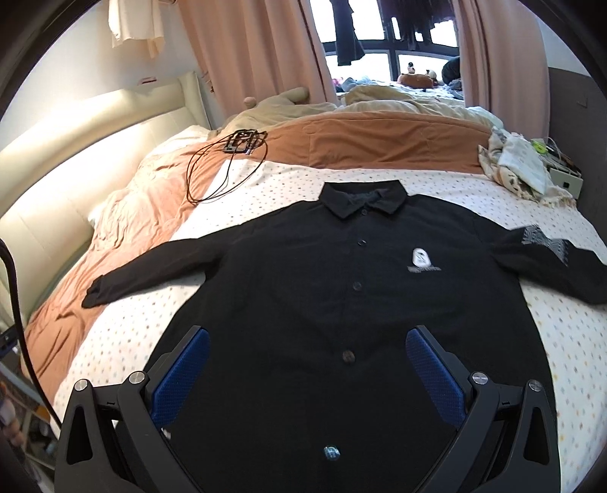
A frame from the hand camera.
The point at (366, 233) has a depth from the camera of 382 mm.
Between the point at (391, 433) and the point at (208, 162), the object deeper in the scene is the point at (208, 162).
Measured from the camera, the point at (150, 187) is 665 mm away.
